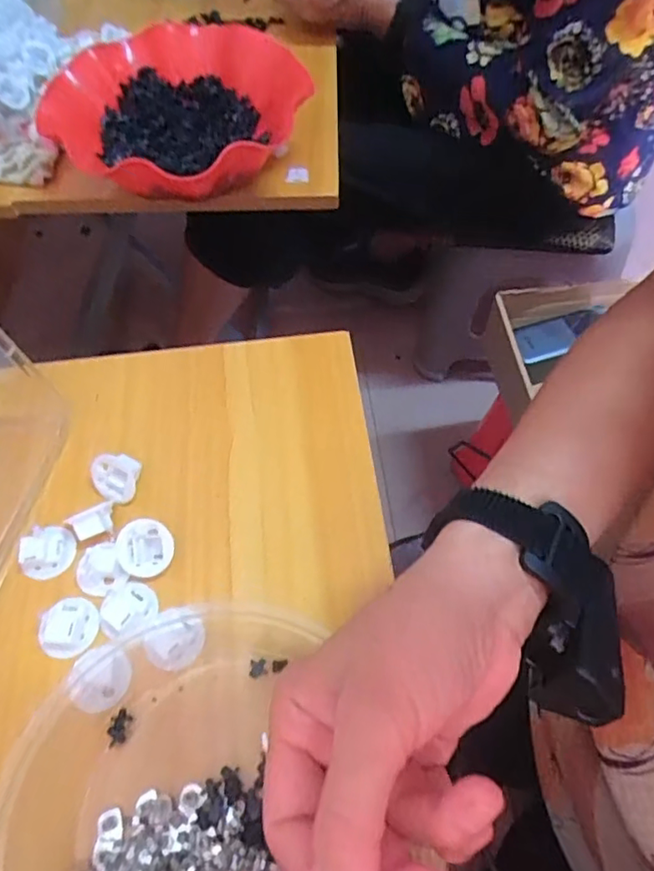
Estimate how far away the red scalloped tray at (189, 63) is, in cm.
52.3
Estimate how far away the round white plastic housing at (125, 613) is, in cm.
32.7
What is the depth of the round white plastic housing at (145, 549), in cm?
34.2
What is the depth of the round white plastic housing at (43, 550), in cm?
34.7
